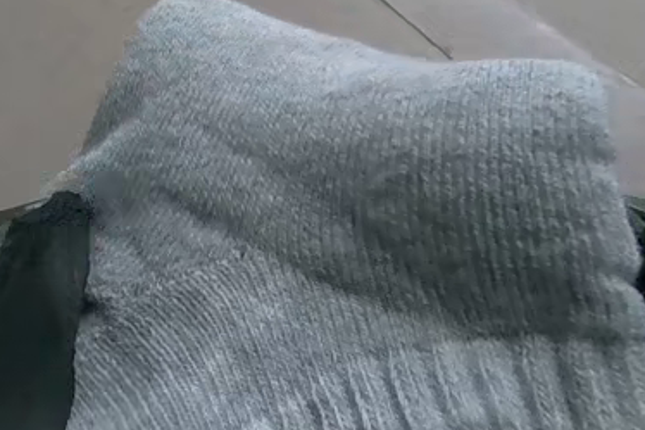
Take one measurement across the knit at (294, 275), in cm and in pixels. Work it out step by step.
Real size ≈ 6.8 cm
Edge pixels: (90, 275), (635, 275)
Size in the image = 635 − 90 = 545 px
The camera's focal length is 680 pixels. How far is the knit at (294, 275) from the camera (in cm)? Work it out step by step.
Distance = focal length × real size / size in the image = 680 × 6.8 / 545 = 8.5 cm
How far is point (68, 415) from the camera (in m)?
0.081
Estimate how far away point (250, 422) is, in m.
0.079
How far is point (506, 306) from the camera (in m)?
0.074
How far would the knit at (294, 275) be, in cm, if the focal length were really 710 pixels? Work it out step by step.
Distance = focal length × real size / size in the image = 710 × 6.8 / 545 = 8.9 cm
